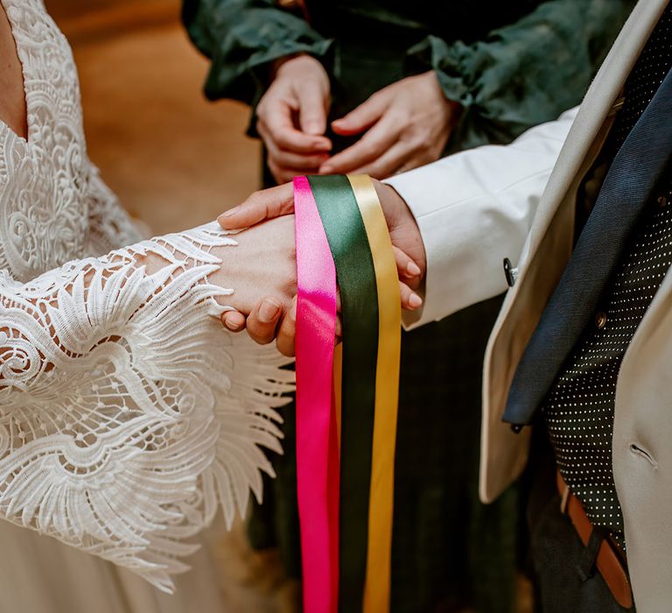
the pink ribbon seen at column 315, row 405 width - 3.1cm
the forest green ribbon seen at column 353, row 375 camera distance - 88.0cm
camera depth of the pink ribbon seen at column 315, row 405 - 86.4cm
